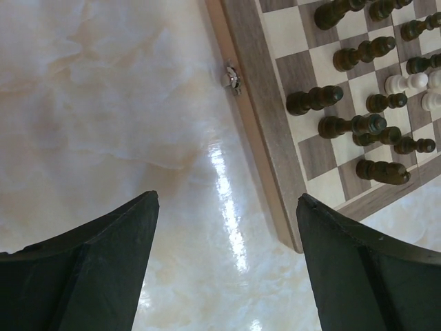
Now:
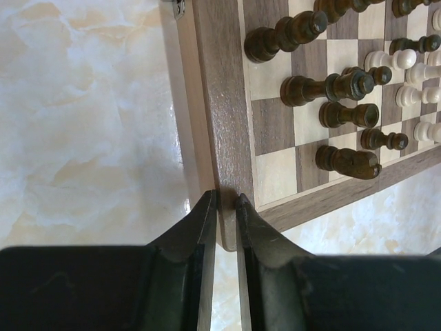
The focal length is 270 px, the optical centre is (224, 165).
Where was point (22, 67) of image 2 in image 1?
out of view
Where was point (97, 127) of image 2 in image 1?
out of view
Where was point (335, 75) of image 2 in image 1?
moved
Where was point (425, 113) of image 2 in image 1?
out of view
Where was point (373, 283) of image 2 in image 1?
on the gripper
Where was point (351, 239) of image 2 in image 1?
out of view
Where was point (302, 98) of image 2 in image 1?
moved
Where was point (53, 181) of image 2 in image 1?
out of view
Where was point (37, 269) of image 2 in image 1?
on the gripper
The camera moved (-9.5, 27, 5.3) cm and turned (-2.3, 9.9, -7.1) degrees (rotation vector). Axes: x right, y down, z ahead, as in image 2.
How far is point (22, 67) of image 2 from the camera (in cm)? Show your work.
Match in image 1: out of view, so can't triangulate
Depth by eye ≈ 11.3 cm
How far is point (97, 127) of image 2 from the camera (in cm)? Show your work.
Match in image 1: out of view, so can't triangulate
Depth by eye ≈ 13.2 cm
